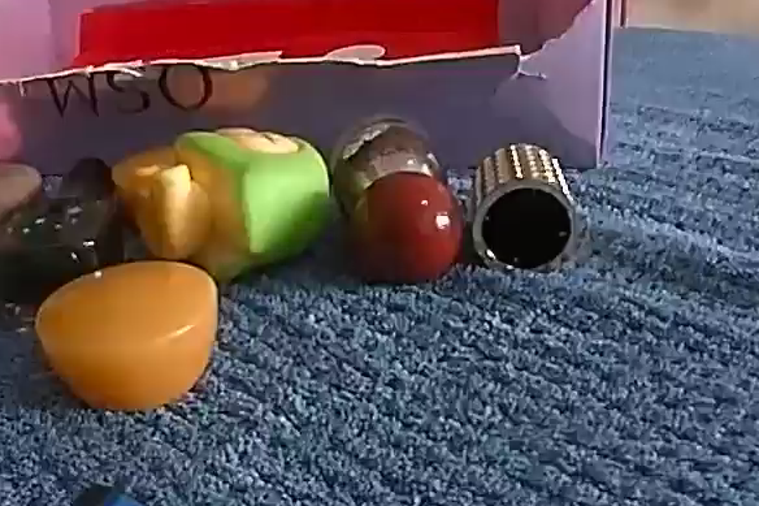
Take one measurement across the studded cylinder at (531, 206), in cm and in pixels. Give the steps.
Real size ~ 2.5 cm
Opposite edges: (468, 206), (575, 206)
Size in the image = 575 - 468 = 107 px
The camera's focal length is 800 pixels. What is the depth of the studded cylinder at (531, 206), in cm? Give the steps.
Depth = focal length * real size / size in the image = 800 * 2.5 / 107 = 18.7 cm
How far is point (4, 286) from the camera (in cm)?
16.1
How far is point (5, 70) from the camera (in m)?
0.383
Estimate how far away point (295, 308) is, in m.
0.174
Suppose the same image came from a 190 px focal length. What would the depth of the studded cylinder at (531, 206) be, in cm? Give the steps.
Depth = focal length * real size / size in the image = 190 * 2.5 / 107 = 4.4 cm
